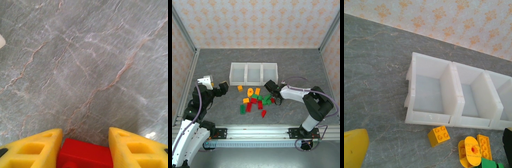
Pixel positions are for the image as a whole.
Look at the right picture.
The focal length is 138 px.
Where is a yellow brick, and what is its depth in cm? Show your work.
Pixel: (439, 136)
Edge pixels: (429, 140), (447, 131)
Size in the image = √((447 − 429)² + (140 − 131)²) = 20 px
Real size ≈ 4.6 cm
Distance = focal length × real size / size in the image = 138 × 4.6 / 20 = 31.7 cm
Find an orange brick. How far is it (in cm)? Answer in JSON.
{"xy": [484, 147], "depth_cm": 35.4}
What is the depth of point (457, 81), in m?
0.366
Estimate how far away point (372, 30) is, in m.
0.490
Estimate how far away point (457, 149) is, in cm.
33.5
